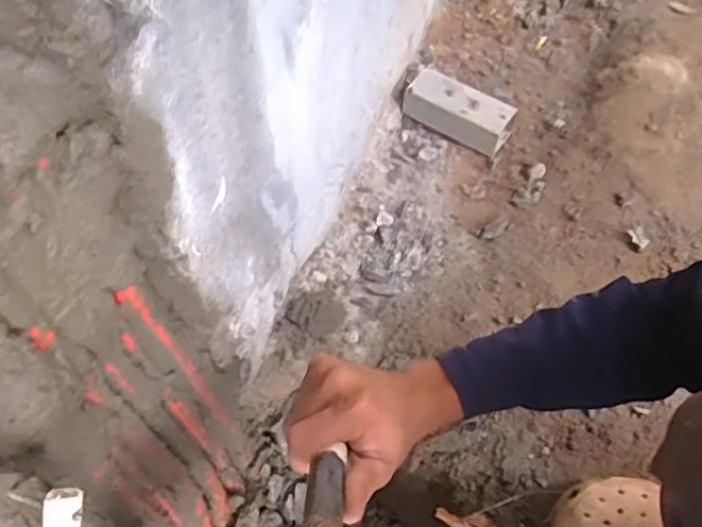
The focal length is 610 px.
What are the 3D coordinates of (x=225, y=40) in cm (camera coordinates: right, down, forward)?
(-9.5, -16.6, 49.0)

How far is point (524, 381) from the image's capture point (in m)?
0.426

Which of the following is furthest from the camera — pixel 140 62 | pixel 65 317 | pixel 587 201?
pixel 587 201

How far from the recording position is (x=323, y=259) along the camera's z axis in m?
0.886

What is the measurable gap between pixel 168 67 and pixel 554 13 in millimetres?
987

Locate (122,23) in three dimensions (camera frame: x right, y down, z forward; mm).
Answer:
(-135, -139, 385)

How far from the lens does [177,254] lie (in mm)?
514

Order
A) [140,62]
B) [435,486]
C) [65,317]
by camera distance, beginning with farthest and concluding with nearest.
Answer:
[435,486], [65,317], [140,62]

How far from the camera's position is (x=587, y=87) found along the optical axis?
3.533ft

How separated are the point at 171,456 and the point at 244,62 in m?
0.403

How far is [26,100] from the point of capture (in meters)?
0.350

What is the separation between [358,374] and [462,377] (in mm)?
86

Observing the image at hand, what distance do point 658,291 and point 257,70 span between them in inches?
14.65

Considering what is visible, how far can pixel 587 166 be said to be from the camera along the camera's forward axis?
3.103 feet

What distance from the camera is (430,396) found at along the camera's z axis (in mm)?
416

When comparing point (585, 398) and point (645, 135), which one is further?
point (645, 135)

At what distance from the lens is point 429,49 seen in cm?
113.9

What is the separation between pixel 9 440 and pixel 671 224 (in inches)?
33.39

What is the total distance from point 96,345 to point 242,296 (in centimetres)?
21.5

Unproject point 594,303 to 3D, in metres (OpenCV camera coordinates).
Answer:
(0.180, 0.031, 0.444)

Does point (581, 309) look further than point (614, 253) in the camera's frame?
No

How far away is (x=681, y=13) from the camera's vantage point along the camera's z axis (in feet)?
3.644

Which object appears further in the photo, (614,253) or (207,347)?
(614,253)
